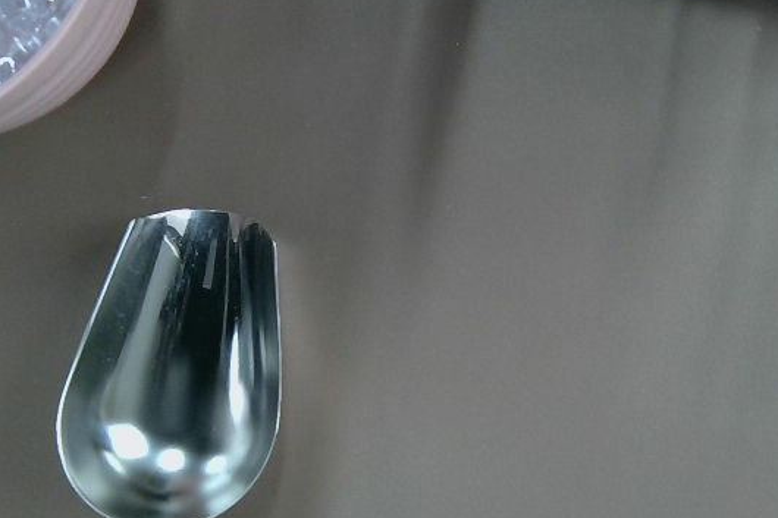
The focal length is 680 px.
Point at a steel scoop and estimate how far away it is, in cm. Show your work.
Pixel: (172, 383)
Edges: (62, 395), (261, 471)
Size in the image = √((261 - 62)² + (471 - 395)²) = 213 px
Real size ≈ 9.5 cm
Distance = focal length × real size / size in the image = 680 × 9.5 / 213 = 30.3 cm
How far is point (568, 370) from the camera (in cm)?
33.5
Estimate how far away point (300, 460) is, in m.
0.34
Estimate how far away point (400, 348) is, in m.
0.34
